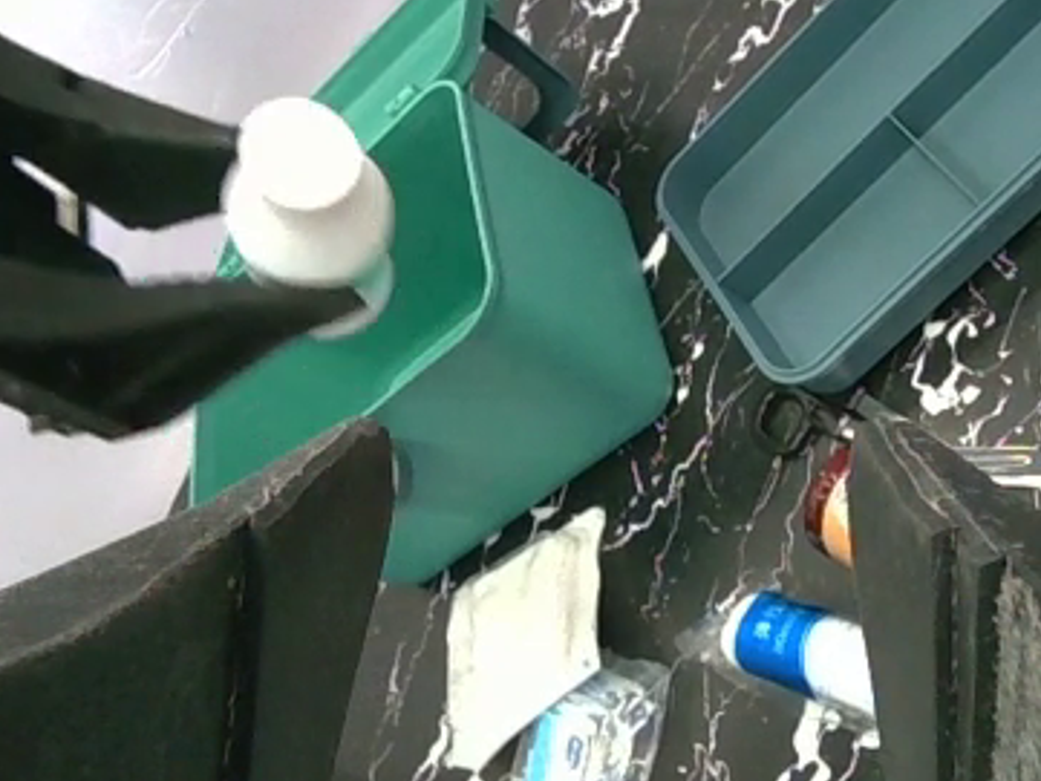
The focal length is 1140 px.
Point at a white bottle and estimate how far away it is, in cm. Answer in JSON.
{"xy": [309, 206], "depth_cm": 30.3}
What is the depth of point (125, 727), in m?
0.075
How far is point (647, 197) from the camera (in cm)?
60.5
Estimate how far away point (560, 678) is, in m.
0.487
